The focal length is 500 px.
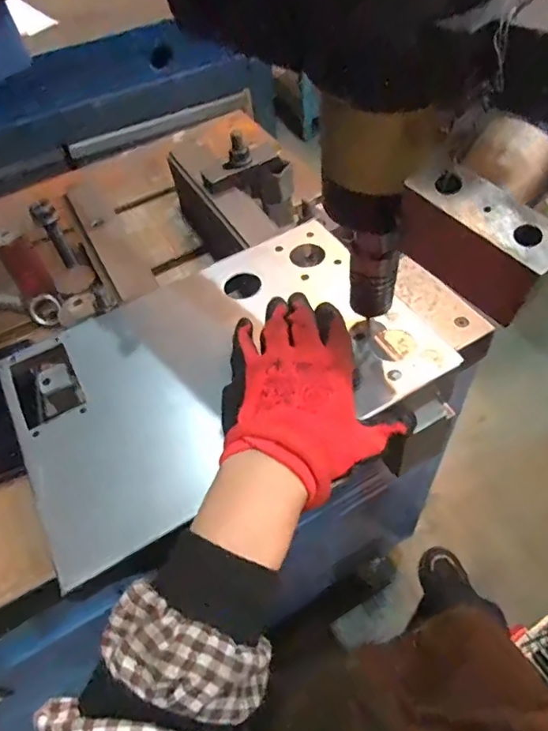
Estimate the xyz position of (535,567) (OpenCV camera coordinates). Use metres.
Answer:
(0.541, 0.418, 1.042)

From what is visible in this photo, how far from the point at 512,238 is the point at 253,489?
0.572 ft

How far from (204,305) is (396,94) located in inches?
9.48

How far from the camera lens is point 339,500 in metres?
1.11

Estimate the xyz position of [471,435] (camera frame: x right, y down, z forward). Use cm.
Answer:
(51.0, 18.1, 130.4)

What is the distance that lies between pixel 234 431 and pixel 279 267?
0.19 m

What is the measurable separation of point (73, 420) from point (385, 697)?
0.42 m

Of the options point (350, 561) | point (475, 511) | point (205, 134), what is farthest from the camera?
point (475, 511)

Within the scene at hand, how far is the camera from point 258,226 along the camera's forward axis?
0.55 metres

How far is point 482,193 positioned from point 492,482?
119.1 centimetres

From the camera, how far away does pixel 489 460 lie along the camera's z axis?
4.178 feet

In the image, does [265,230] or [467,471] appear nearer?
[265,230]

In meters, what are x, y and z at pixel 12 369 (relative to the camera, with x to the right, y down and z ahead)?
(-0.209, 0.003, 0.401)

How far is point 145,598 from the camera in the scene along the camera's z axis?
0.25 meters

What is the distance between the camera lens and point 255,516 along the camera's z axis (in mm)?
267

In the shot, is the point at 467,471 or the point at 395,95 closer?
the point at 395,95

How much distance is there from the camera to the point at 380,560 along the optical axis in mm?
1104

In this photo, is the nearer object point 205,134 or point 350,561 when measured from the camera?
point 205,134

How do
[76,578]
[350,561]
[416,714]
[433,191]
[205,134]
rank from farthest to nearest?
[350,561]
[205,134]
[416,714]
[76,578]
[433,191]

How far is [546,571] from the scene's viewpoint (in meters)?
1.02

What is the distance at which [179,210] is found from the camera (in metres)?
0.70

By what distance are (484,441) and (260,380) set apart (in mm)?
1129

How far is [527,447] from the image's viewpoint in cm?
126.4
